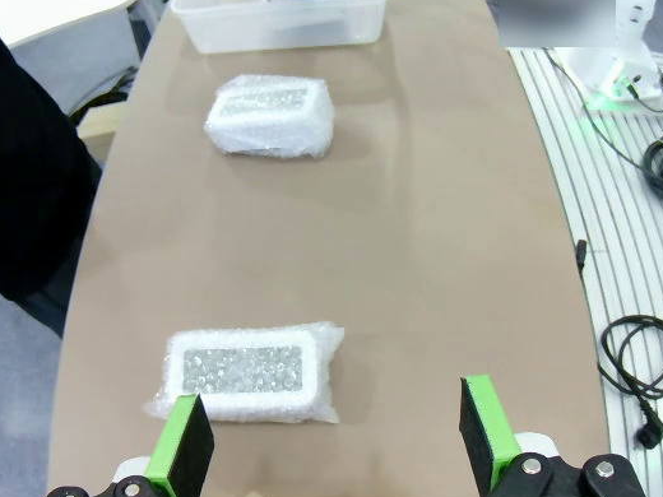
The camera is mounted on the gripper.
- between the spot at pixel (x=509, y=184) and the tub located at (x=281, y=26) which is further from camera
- the tub located at (x=281, y=26)
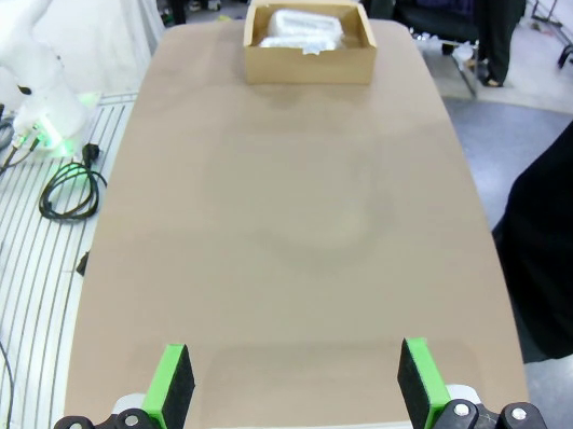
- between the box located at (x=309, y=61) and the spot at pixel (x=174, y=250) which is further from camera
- the box located at (x=309, y=61)
